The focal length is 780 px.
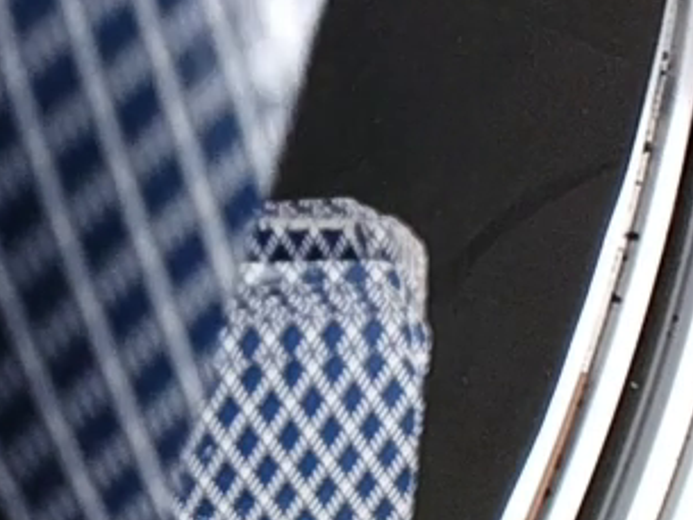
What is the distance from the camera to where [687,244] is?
0.263 meters

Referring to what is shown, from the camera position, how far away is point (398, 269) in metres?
0.075

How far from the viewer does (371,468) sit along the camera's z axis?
0.073 metres

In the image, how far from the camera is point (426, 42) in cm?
26.1

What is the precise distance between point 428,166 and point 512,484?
0.352 ft

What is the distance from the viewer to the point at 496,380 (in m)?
0.246

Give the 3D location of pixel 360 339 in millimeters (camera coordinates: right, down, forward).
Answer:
(1, 7, 71)

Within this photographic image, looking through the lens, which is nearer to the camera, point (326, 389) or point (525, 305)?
point (326, 389)

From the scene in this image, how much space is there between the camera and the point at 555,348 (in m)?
0.249

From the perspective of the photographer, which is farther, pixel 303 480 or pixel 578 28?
pixel 578 28

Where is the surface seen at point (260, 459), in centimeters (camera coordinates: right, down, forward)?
(-0.7, 1.8, 6.6)

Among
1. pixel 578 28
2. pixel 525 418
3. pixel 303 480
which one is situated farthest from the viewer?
pixel 578 28

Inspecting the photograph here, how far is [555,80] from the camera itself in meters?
0.262

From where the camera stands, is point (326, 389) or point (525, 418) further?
point (525, 418)

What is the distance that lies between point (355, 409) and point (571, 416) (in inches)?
7.92

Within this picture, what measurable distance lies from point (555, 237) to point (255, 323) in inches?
8.04

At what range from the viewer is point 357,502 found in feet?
0.237

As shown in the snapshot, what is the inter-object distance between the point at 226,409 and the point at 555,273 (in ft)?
0.671

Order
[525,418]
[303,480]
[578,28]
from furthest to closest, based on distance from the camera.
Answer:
[578,28]
[525,418]
[303,480]

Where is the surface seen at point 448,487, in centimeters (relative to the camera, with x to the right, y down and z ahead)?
(3.4, 7.2, 23.9)

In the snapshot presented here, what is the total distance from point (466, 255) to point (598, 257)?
1.81 inches

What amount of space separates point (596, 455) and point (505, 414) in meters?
0.040

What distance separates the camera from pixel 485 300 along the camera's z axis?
249 mm
